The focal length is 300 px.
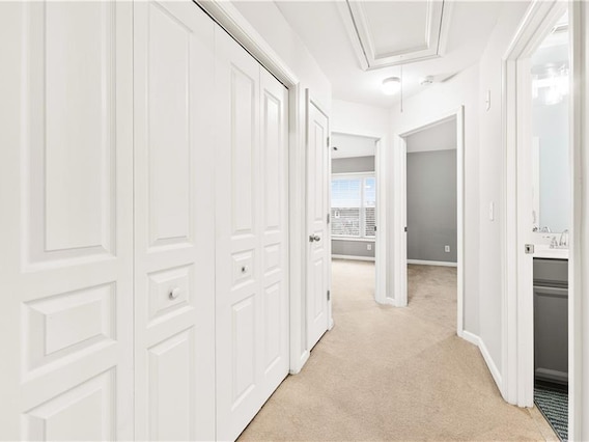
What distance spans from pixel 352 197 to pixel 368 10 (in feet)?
17.9

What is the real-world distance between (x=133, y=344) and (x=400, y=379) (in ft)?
5.68

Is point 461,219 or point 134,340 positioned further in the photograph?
point 461,219

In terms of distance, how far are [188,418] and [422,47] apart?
2741mm

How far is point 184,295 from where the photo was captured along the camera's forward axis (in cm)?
116

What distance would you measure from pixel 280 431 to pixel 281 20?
2351 mm

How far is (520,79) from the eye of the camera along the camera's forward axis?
1686mm

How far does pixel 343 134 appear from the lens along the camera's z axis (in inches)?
135

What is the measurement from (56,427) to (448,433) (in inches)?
64.6

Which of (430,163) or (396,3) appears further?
(430,163)

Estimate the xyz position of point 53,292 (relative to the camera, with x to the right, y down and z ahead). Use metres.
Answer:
(-0.58, 0.17, 0.75)

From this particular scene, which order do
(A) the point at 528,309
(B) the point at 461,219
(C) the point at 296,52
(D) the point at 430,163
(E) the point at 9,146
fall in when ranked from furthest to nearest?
(D) the point at 430,163, (B) the point at 461,219, (C) the point at 296,52, (A) the point at 528,309, (E) the point at 9,146

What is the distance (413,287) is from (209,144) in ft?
13.3

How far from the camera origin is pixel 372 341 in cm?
259

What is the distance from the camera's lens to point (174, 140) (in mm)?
1113

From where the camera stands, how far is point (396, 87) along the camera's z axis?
283 cm

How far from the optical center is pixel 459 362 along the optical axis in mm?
2188

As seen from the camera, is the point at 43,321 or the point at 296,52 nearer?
the point at 43,321

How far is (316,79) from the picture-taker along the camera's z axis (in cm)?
254

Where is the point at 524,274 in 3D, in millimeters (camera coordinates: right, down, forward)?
(1322, 307, 1662)

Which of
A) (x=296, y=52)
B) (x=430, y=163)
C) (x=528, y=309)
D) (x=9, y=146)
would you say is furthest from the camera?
(x=430, y=163)

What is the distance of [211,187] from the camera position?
1305mm

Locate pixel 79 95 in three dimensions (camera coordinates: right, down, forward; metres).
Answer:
(-0.56, -0.33, 0.81)
